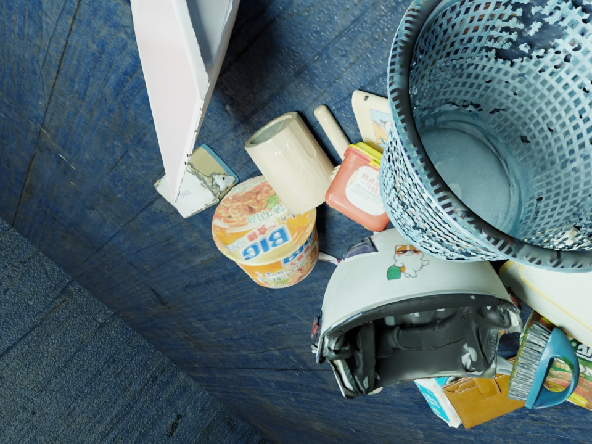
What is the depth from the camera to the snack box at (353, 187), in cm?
65.5
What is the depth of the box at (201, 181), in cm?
95.5
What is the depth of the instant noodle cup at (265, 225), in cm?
84.2
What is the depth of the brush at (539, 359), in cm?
66.2
